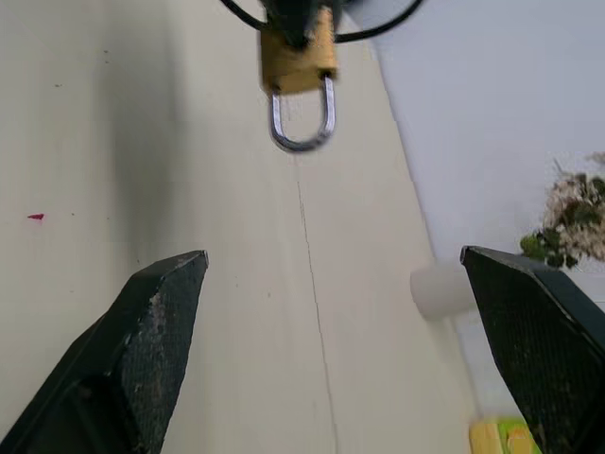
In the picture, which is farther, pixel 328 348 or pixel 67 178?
pixel 328 348

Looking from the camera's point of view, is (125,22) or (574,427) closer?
(574,427)

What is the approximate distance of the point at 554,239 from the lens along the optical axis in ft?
1.658

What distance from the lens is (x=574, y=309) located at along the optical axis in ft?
0.209

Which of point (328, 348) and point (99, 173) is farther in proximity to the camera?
point (328, 348)

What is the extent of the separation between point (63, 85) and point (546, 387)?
24.5 centimetres

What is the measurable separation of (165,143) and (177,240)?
69mm

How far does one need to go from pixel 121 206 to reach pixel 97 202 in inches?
0.51

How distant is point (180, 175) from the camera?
0.814ft

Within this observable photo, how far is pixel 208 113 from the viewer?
0.294m

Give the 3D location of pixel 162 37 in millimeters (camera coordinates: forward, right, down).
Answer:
(282, -103, -144)

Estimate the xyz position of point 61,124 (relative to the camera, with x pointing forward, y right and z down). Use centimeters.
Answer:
(19.4, -12.3, -5.4)

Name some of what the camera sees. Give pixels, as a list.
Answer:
- silver shackle [302, 118]

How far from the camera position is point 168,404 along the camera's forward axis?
75 millimetres

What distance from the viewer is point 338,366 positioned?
319 millimetres

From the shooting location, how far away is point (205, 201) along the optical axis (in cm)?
25.8

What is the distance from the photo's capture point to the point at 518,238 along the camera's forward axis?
58.1 centimetres

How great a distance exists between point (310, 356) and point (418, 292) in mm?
274
